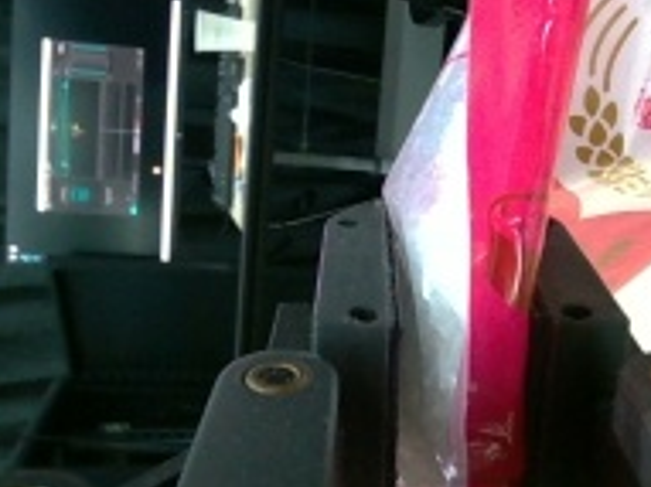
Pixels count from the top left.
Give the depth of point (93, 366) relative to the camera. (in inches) Roughly 80.7 inches.
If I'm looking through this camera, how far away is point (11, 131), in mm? It's roughly 1773 millimeters from the lens.
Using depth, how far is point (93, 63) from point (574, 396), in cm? The distance is about 183.5 centimeters.
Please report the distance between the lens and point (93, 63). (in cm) 177.4 centimeters from the camera.
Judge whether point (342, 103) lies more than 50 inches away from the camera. Yes
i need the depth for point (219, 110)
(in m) About 1.780 meters from the camera.
